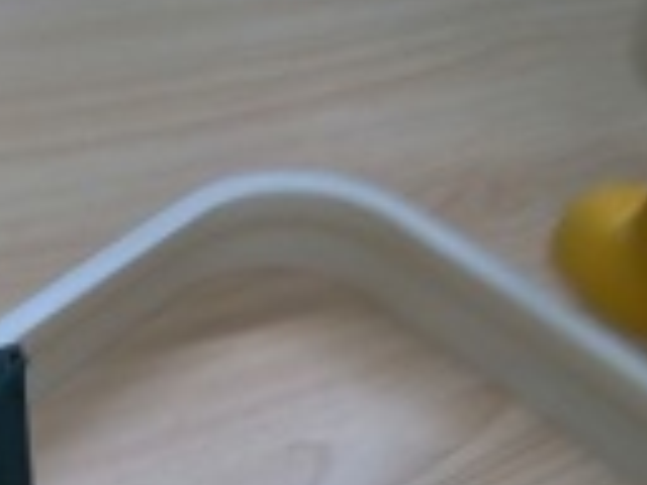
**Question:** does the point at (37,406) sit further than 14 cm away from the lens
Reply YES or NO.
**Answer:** YES.

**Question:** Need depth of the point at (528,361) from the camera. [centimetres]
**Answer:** 26.0 cm.

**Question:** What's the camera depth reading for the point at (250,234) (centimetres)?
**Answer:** 27.3 cm.

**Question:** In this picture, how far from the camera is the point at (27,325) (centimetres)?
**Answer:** 23.3 cm.

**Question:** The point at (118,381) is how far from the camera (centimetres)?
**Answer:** 24.6 cm.

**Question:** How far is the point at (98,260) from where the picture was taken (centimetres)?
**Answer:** 24.6 cm.

